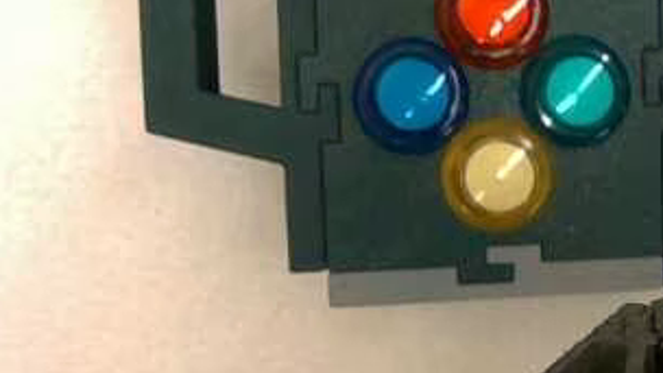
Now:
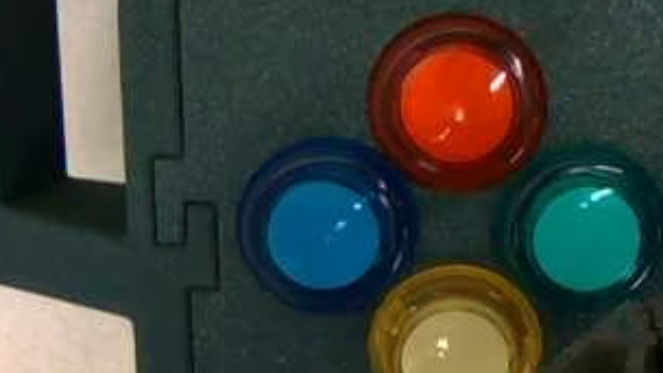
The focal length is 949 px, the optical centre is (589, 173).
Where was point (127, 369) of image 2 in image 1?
[230, 278]
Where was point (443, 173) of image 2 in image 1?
[484, 57]
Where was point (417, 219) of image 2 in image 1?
[469, 87]
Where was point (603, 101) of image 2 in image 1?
[583, 9]
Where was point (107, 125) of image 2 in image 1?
hidden
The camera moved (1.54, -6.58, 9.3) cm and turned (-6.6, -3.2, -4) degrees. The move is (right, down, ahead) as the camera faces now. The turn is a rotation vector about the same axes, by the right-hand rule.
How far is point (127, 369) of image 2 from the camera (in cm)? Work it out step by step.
Same point in image 1: (230, 278)
Lens distortion: small
With the camera's turn undone = (230, 278) rotated by (6.6, 3.2, 4) degrees = (288, 145)
Shift in y = 145 - 369 = -224 px
Pixels from centre = 145 - 173 = -28 px
Depth = (focal length * move down - pixels from centre * move ahead) / shift = (949 * (-6.58) - (-28) * 9.3) / (-224) = (-6244.42 - (-260.4)) / (-224) = -5984.02 / (-224) = 26.7 cm
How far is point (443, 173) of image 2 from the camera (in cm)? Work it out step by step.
Same point in image 1: (484, 57)
Lens distortion: small
With the camera's turn undone = (484, 57) rotated by (6.6, 3.2, 4) degrees = (548, -61)
Shift in y = -61 - 173 = -234 px
Pixels from centre = -61 - 173 = -234 px
Depth = (focal length * move down - pixels from centre * move ahead) / shift = (949 * (-6.58) - (-234) * 9.3) / (-234) = (-6244.42 - (-2176.2)) / (-234) = -4068.22 / (-234) = 17.4 cm
